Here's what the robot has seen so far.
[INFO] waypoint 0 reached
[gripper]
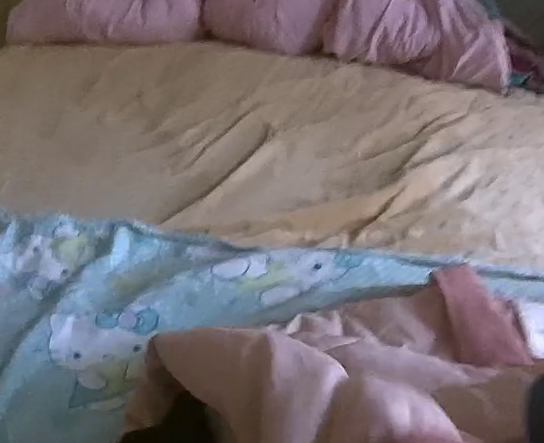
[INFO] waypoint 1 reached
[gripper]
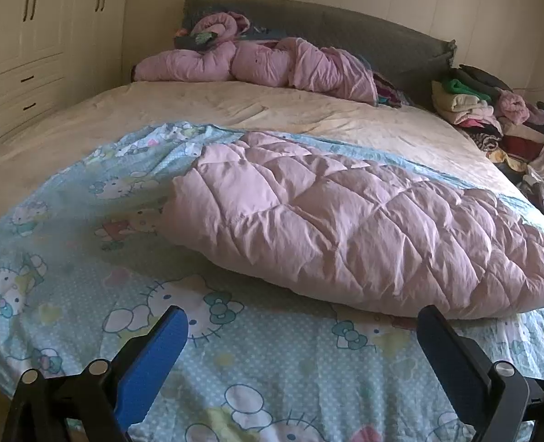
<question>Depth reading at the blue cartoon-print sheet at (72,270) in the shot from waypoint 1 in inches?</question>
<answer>11.1 inches</answer>
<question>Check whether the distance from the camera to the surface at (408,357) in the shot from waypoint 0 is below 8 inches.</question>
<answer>no</answer>
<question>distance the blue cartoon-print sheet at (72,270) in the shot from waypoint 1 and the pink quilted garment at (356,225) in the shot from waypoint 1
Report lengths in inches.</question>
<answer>13.1 inches</answer>
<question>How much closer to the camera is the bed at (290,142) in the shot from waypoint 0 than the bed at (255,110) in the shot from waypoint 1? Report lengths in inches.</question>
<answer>8.5 inches</answer>
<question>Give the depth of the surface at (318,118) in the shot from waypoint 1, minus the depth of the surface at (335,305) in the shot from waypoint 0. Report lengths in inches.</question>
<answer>21.5 inches</answer>
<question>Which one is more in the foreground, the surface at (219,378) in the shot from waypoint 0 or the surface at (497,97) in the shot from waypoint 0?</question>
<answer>the surface at (219,378) in the shot from waypoint 0</answer>
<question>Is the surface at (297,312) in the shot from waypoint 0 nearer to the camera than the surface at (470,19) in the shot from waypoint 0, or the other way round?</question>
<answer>the surface at (297,312) in the shot from waypoint 0</answer>
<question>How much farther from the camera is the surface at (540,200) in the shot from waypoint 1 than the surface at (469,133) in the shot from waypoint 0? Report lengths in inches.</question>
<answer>11.0 inches</answer>
